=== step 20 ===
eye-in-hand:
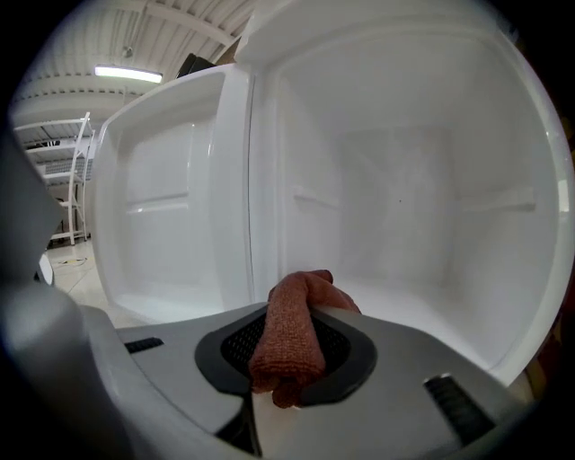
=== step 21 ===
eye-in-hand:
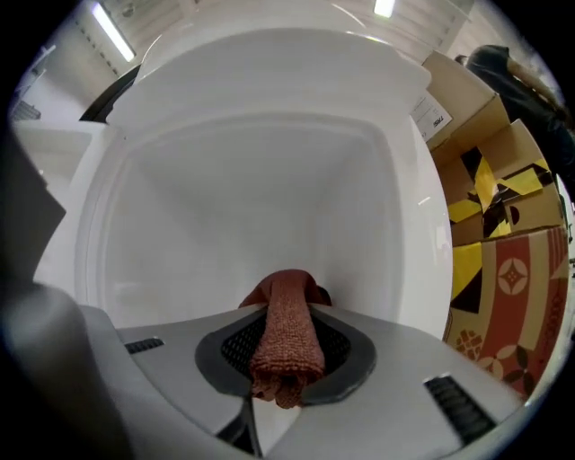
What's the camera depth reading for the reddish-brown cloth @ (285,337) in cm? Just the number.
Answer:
5.6
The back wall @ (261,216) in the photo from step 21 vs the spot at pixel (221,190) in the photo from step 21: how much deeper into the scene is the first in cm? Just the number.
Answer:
5.9
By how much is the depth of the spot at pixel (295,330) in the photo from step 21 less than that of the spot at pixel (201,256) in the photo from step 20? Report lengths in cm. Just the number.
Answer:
9.6
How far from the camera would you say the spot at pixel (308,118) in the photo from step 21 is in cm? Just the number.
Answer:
7.6
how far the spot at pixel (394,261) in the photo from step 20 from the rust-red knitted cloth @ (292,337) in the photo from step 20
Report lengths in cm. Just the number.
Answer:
22.5
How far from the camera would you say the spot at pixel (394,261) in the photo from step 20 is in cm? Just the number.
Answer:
19.4
